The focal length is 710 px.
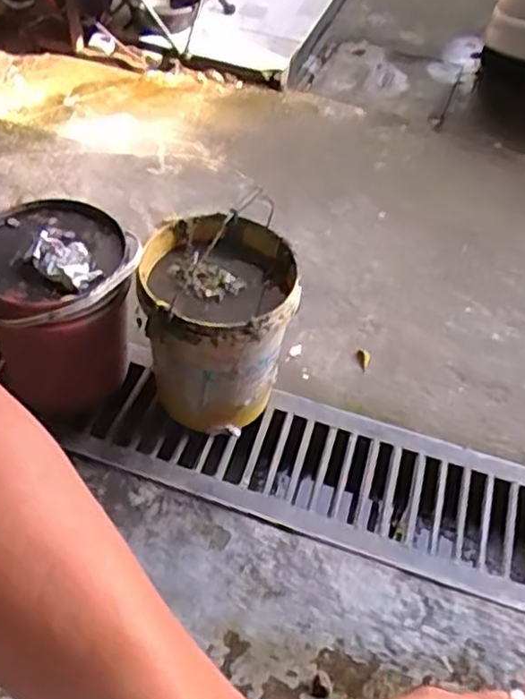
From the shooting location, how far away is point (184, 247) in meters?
1.479

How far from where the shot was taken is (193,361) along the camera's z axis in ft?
4.399

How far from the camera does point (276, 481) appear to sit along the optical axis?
5.480 feet

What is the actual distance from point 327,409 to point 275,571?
1.282 ft

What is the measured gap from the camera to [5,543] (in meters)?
0.292

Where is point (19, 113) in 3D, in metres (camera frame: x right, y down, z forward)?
(-0.933, -0.908, 2.638)

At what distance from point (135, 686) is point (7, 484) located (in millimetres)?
97

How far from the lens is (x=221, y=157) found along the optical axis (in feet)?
7.688

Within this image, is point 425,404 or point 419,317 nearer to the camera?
point 425,404

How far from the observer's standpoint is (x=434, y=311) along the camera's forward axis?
188.2 cm

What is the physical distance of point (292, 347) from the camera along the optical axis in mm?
1749

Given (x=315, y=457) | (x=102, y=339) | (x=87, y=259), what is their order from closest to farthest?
(x=87, y=259), (x=102, y=339), (x=315, y=457)

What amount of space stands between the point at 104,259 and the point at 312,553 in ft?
2.317

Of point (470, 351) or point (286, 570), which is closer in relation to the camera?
point (286, 570)

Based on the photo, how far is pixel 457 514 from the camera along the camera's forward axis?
1582 millimetres

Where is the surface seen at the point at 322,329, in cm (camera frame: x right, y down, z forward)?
(15.1, -5.2, 183.3)

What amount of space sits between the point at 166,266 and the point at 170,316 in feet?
0.612

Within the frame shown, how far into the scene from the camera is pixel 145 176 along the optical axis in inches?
89.17

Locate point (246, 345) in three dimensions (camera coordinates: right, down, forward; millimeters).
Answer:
(-29, -9, 1289)

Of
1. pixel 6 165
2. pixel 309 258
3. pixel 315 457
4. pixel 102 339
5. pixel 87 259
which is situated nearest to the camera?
pixel 87 259

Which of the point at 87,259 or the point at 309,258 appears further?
the point at 309,258

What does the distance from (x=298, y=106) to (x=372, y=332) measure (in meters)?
1.271

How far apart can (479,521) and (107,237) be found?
38.86 inches
